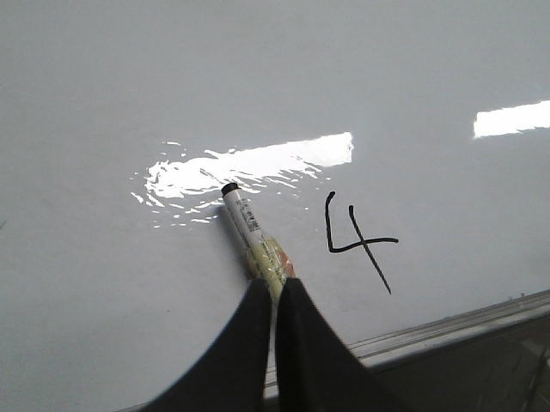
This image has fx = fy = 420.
the marker at 248,226 to the point at 312,217 dist: 6 centimetres
estimated depth of the marker at 248,226: 30 centimetres
camera-nearest of the point at 389,360 and the point at 332,377: the point at 332,377
the point at 124,250 distance from viewpoint: 29 centimetres
the point at 99,77 camera depth: 34 centimetres
